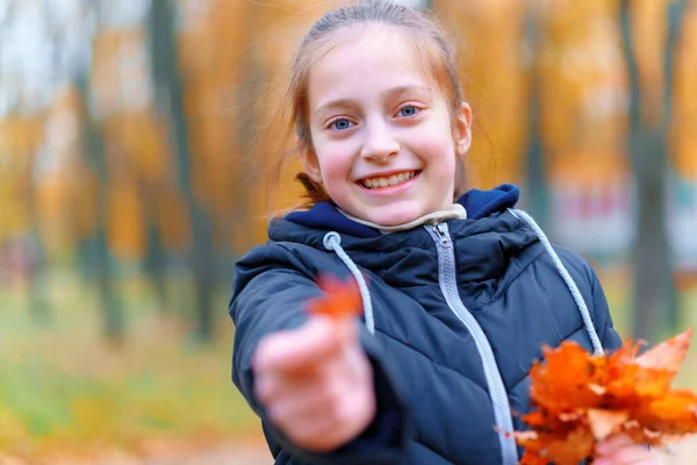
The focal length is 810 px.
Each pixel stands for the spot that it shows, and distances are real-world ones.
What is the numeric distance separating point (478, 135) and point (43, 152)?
1182cm

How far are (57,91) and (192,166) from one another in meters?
2.35

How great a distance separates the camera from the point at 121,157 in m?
13.9

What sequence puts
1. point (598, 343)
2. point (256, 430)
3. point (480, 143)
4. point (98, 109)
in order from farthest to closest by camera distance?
point (98, 109) > point (256, 430) > point (480, 143) > point (598, 343)

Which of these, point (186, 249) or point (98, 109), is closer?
point (98, 109)

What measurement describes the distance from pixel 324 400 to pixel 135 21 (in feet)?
42.0

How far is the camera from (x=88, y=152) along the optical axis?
43.4 ft

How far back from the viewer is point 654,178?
34.0 feet

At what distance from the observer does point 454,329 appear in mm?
1740

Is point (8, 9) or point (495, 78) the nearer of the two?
point (8, 9)

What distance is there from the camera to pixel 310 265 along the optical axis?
5.73 feet

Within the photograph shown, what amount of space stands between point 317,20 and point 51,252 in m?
15.3

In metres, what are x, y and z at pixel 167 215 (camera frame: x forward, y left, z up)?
(15.55, 3.46, 0.32)

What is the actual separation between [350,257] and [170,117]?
1157 cm

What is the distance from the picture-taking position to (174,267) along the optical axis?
17.9m

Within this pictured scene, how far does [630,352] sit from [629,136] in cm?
999

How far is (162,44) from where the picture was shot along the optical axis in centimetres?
1288

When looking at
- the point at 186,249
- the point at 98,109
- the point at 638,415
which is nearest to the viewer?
the point at 638,415

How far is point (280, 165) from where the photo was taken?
252 cm

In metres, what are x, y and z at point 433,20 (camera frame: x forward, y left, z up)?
(2.40, -0.25, 0.63)

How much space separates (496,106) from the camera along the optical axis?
51.1 feet

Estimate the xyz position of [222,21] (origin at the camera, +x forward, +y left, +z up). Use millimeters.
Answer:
(13836, 2150, 3596)

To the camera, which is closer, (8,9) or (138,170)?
(8,9)
